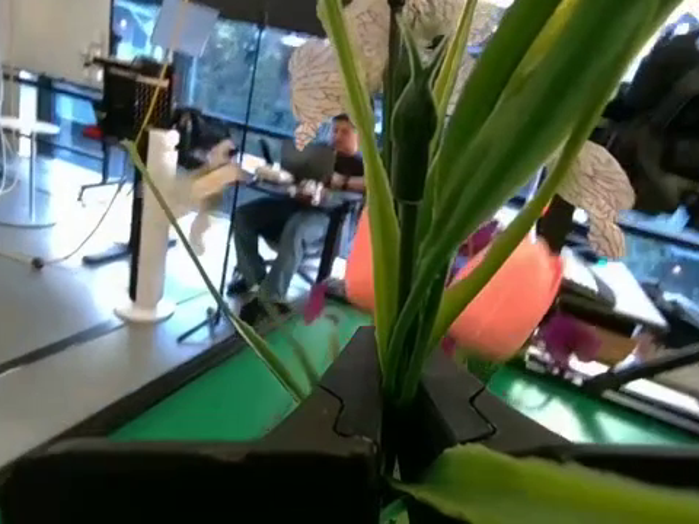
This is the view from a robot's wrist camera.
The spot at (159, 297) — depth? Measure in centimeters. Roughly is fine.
I'd estimate 248 centimeters.

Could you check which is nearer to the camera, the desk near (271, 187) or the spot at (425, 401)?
Should be the spot at (425, 401).

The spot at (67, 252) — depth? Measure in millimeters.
Approximately 2865 millimeters.

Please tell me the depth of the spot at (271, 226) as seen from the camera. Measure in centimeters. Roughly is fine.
The spot at (271, 226) sits about 282 centimeters away.

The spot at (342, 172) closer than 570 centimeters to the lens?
yes

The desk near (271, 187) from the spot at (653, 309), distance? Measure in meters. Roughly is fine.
1.68 meters

